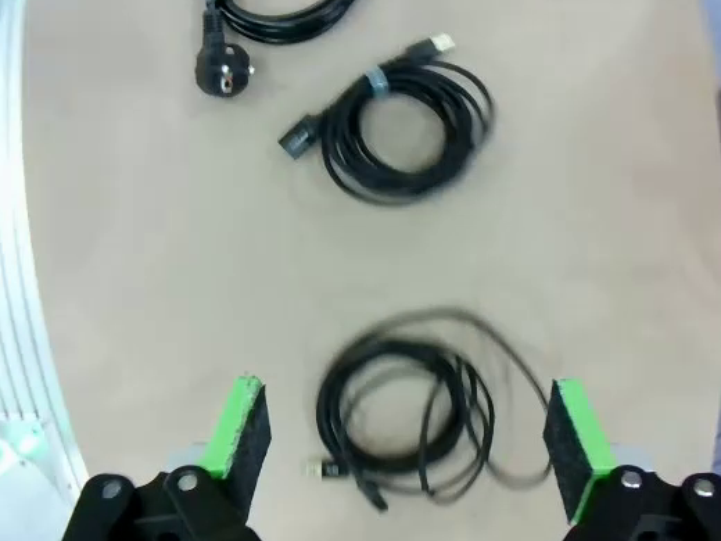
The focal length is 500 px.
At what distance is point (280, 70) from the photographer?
0.341 m

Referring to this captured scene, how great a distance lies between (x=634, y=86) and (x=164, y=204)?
37.5 centimetres

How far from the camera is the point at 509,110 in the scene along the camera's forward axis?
34.5cm

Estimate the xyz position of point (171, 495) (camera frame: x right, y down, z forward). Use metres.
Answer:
(-0.039, 0.046, 0.092)

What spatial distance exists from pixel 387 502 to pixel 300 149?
0.290m

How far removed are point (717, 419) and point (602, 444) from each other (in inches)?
16.35

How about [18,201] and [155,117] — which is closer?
[155,117]

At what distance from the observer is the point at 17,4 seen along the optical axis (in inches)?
18.25

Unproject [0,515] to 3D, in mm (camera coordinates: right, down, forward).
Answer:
(-435, 290, 438)

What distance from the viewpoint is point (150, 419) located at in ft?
1.253

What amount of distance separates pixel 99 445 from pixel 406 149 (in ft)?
1.178

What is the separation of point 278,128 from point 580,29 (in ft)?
0.799

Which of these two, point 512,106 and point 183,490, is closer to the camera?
point 183,490

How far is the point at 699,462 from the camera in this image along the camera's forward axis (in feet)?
1.282

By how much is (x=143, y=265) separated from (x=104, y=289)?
0.041 m

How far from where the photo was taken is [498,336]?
36.9cm

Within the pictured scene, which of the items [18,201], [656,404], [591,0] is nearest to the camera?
[591,0]

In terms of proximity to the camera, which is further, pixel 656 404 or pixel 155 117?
pixel 656 404

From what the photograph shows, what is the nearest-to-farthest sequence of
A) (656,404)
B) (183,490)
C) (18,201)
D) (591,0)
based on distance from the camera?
(183,490) → (591,0) → (656,404) → (18,201)

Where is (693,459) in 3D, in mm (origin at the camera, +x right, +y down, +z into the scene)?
(322, 186, 390)

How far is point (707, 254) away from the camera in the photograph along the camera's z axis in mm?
360

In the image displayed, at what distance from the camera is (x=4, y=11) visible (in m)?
0.465

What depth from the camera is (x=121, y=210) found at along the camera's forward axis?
0.356 m
